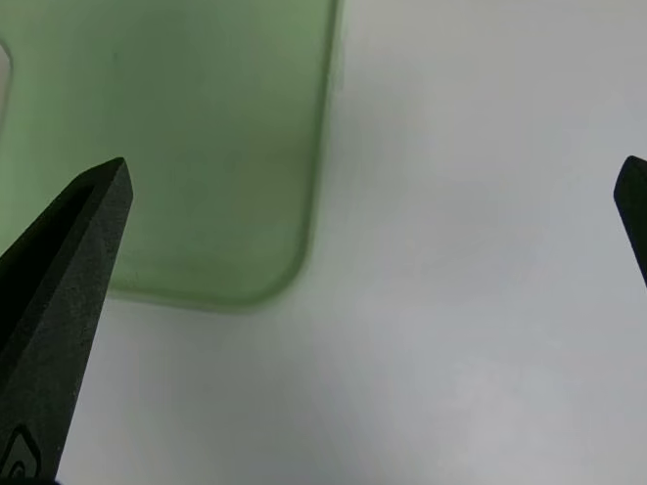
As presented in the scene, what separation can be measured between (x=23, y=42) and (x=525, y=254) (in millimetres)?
267

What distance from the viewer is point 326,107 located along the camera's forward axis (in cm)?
30.5

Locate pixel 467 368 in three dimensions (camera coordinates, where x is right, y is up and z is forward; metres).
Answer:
(0.067, -0.059, 0.302)

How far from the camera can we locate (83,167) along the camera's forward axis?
30.7cm

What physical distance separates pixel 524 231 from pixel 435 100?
0.249 ft

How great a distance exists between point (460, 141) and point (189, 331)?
0.522ft

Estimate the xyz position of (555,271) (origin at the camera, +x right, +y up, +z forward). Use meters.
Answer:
(0.109, -0.013, 0.302)

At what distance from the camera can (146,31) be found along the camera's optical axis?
30.8cm

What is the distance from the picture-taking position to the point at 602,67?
303 mm

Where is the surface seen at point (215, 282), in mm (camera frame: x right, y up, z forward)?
(-52, -19, 305)

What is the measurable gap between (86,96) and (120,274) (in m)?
0.089

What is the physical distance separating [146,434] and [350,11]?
22.7cm

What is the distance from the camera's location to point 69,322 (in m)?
0.091

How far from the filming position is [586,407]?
300 mm

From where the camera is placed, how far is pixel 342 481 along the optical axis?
0.995ft

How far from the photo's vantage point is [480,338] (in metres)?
0.302

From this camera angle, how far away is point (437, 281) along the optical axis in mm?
304

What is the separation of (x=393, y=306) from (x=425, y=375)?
0.116 feet
